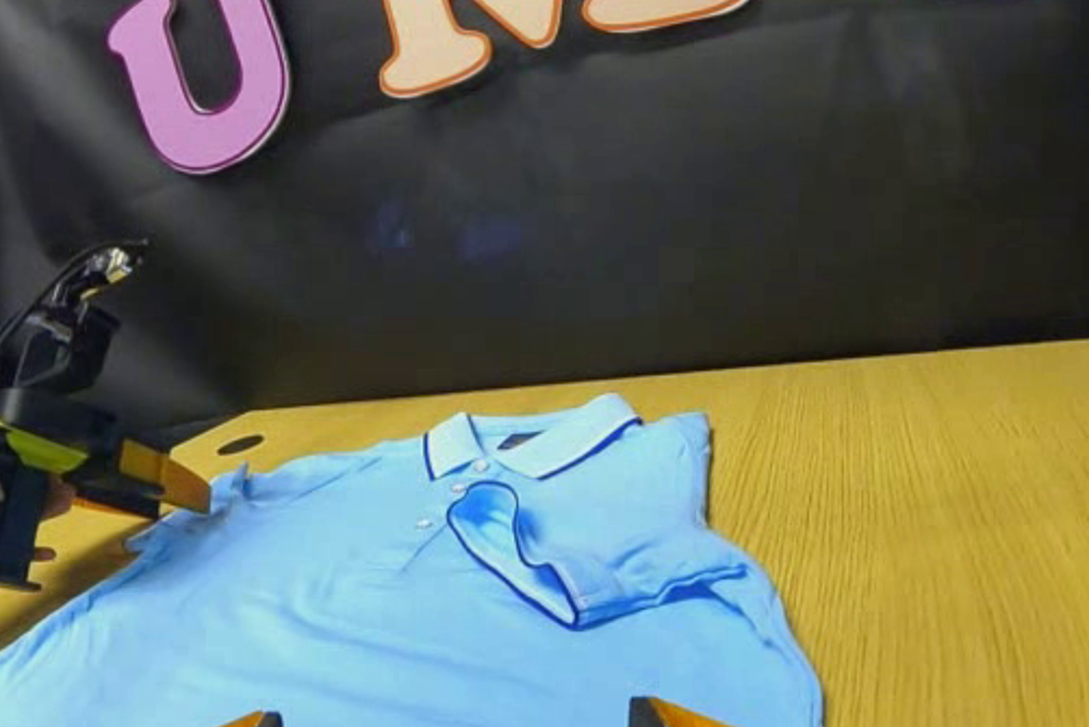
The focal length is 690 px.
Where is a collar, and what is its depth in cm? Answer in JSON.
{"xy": [582, 428], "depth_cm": 50.6}
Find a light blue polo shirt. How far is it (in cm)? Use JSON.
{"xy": [426, 591], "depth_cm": 33.6}
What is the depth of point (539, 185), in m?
0.599
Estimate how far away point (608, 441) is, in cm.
48.5
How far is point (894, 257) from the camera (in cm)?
48.5
